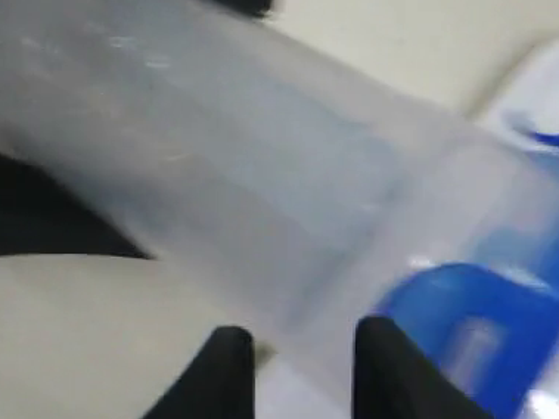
Query: Identify whichever of the point at (x=407, y=407) and the point at (x=186, y=345) lies farther from the camera. Return JSON.
Result: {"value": "point at (x=186, y=345)"}
Query: Which one's nearer, the point at (x=115, y=393) or the point at (x=214, y=340)? Return JSON.
Result: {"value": "point at (x=214, y=340)"}
Query: Is the point at (x=424, y=126) more distant from the camera than 44 cm? Return JSON.
Result: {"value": false}
Query: Identify whichever of the point at (x=227, y=359) and the point at (x=288, y=396) lies farther from the camera. Return JSON.
Result: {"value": "point at (x=288, y=396)"}
Query: I need the actual distance from the point at (x=407, y=407) to the point at (x=214, y=340), not the on-screen one. Give it in cm. Return JSON.
Result: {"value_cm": 3}
